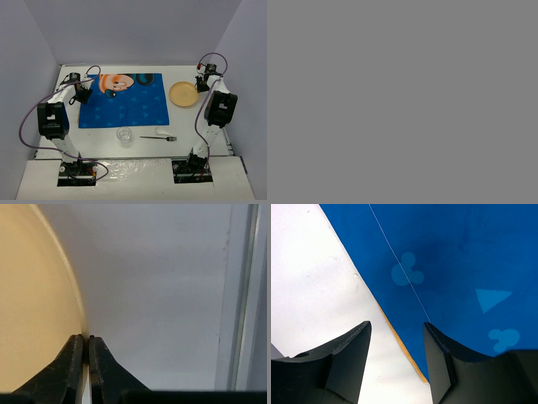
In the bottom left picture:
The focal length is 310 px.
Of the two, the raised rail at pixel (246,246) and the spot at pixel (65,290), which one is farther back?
The raised rail at pixel (246,246).
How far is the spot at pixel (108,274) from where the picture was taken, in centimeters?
~23.6 centimetres.
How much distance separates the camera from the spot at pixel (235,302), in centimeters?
~26.4 centimetres.
